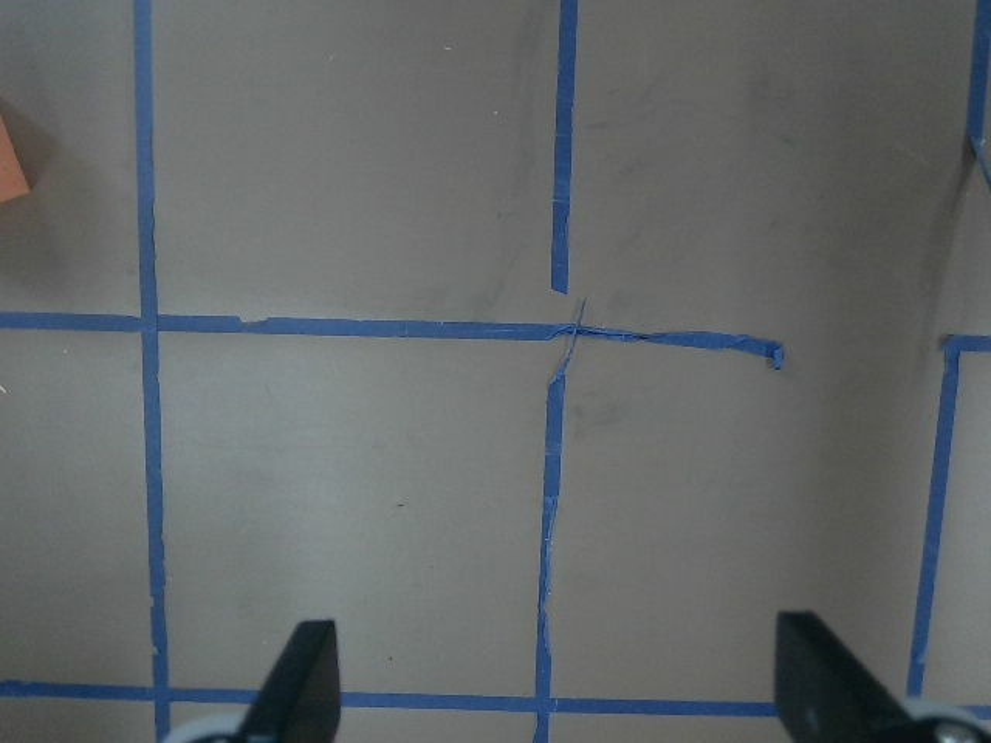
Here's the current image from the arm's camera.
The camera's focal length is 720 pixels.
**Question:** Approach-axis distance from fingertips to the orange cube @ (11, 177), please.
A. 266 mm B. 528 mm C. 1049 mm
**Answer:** A. 266 mm

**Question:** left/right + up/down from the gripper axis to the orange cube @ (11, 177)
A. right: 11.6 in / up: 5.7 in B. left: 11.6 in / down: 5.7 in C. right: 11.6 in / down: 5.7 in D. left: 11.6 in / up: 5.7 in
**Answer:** D. left: 11.6 in / up: 5.7 in

